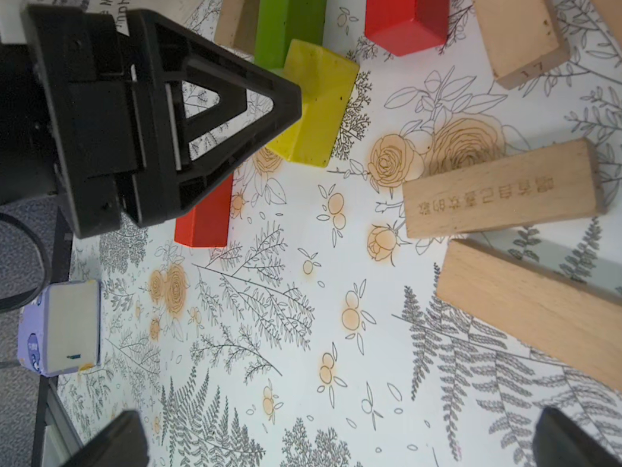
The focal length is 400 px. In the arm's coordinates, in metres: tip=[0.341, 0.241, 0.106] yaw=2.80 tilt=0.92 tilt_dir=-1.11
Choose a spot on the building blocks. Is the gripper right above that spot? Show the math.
Building blocks: at (506, 202)
Going straight down, the gripper lands at: (499, 358)
Gap right in the image ≈ 0.011 m
Gap up in the image ≈ 0.058 m
Image right, in the arm's axes = (cos(yaw), sin(yaw)) = (cos(2.80), sin(2.80)) = (-0.942, 0.335)
Image up, in the arm's axes = (-sin(yaw), cos(yaw)) = (-0.335, -0.942)
Move = gap right × image right + gap up × image up = 0.011 × (-0.942, 0.335) + 0.058 × (-0.335, -0.942) = (-0.030, -0.051) m
New position = tip + move = (0.341, 0.241) + (-0.030, -0.051) = (0.311, 0.190) m
Distance to move = √((-0.030)² + (-0.051)²) = 0.059 m
Lined up (within 0.02 m)? 0.059 ≥ 0.02, so no
